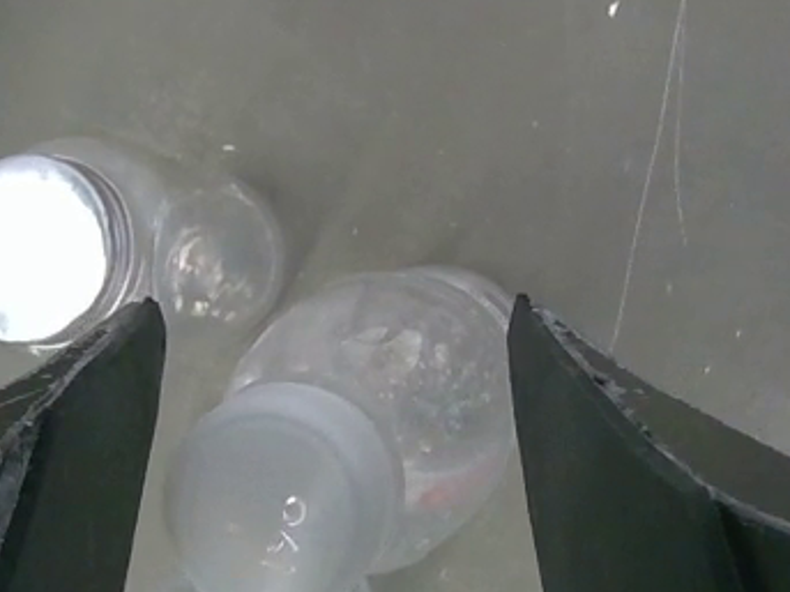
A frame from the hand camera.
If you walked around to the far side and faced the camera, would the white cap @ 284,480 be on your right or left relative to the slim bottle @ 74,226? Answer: left
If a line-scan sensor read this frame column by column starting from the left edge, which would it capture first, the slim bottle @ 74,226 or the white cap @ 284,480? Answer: the slim bottle
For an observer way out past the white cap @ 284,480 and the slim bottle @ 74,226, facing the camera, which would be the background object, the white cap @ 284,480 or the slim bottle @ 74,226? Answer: the white cap
